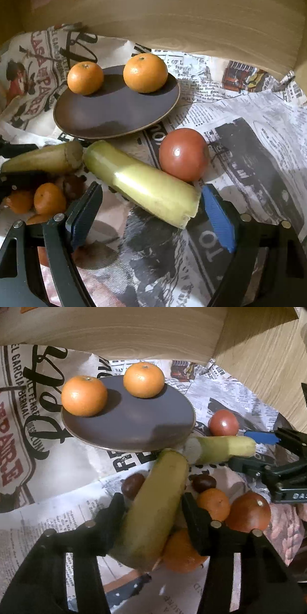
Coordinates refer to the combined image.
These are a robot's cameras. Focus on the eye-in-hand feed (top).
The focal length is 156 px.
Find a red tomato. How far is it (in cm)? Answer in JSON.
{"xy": [184, 154], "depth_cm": 12.1}
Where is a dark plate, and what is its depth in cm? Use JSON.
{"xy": [105, 116], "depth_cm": 20.5}
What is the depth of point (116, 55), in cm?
28.5
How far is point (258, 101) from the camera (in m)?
0.23
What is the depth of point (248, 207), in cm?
11.6
